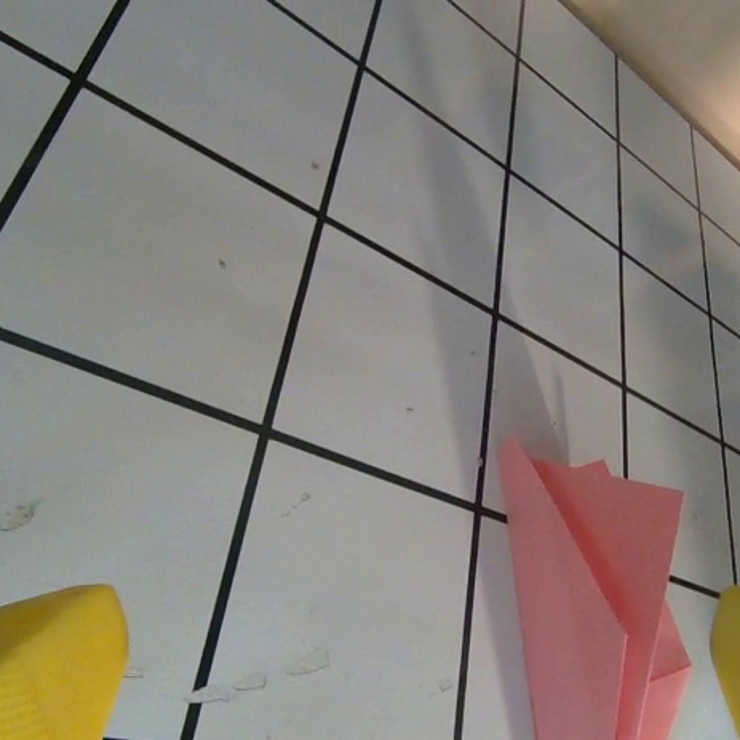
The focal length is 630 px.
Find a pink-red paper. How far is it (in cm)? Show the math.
Pixel: (593, 534)
Edges: (520, 606), (663, 599)
Span in the image = sqrt((663 - 520)**2 + (606 - 599)**2) = 143 px
Real span ~ 5.8 cm
Distance from the camera = focal length * real span / span in the image = 630 * 5.8 / 143 = 25.6 cm
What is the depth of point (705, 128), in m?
0.563
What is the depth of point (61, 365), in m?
0.190
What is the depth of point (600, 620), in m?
0.235
